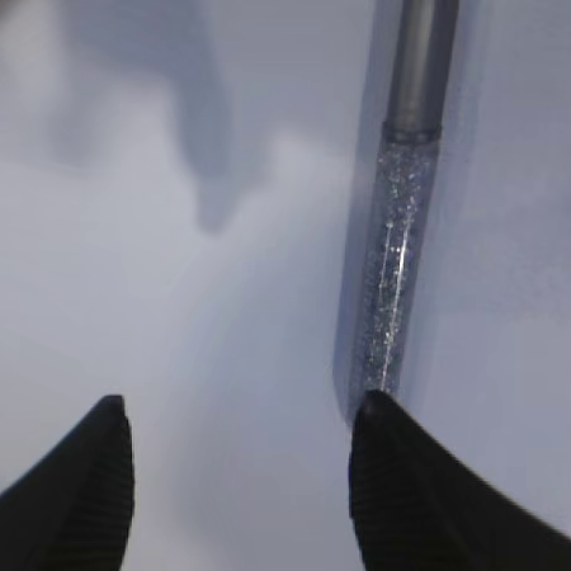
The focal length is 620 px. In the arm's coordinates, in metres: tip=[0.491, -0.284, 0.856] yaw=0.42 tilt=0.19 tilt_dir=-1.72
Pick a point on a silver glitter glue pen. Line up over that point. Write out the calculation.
Silver glitter glue pen: pixel (407, 161)
Where the gripper would land: (258, 248)
Offset right in the picture ≈ 0.036 m
Offset up in the picture ≈ 0.031 m
Picture right, in the arm's axes = (cos(yaw), sin(yaw)) = (cos(0.42), sin(0.42)) = (0.913, 0.408)
Picture up, in the arm's axes = (-sin(yaw), cos(yaw)) = (-0.408, 0.913)
Move = offset right · picture right + offset up · picture up = 0.036 · (0.913, 0.408) + 0.031 · (-0.408, 0.913) = (0.020, 0.043) m
Goal = tip + move = (0.491, -0.284) + (0.020, 0.043) = (0.511, -0.241) m
Length of the move = √(0.020² + 0.043²) = 0.047 m
Lined up to begin with (within 0.02 m)? 0.047 ≥ 0.02, so no
